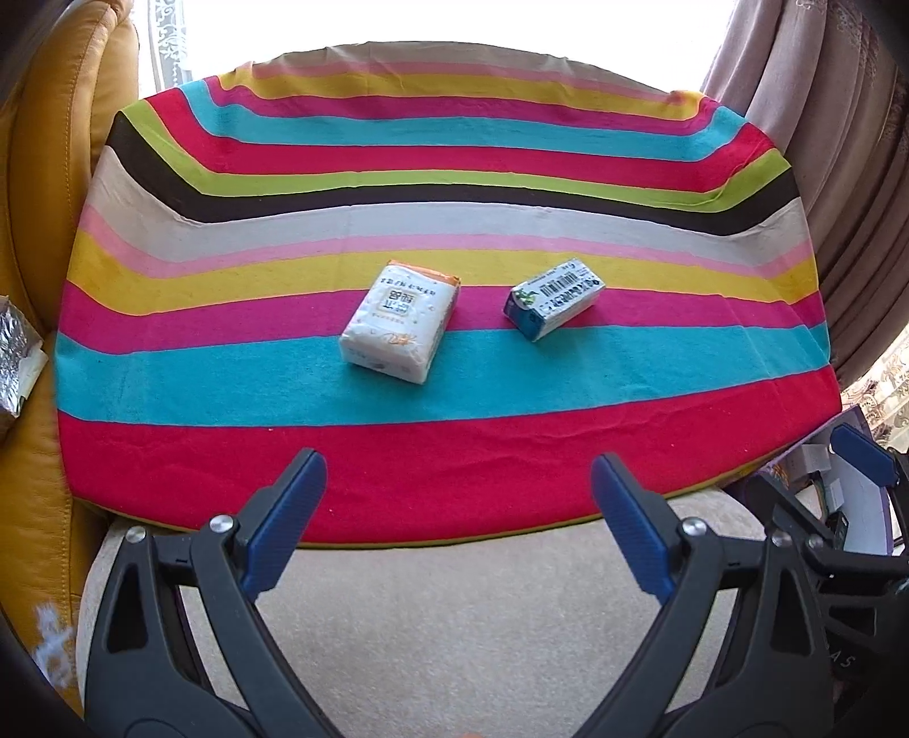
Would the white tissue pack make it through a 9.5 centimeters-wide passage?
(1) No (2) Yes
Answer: (2) Yes
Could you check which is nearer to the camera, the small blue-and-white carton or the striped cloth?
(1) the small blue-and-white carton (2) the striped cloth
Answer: (2) the striped cloth
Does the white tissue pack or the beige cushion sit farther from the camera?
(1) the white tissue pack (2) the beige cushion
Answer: (1) the white tissue pack
